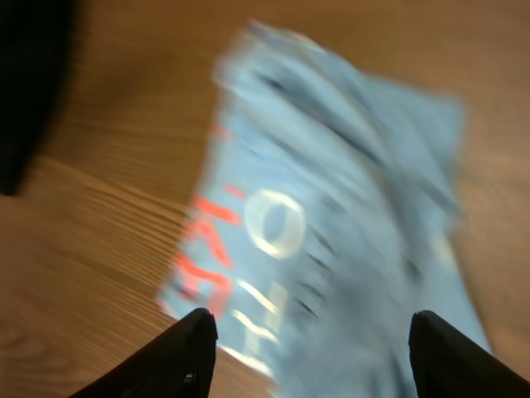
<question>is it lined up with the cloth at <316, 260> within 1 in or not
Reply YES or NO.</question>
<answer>NO</answer>
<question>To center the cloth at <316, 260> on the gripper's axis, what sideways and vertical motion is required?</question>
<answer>right 0.1 in, down 2.1 in</answer>
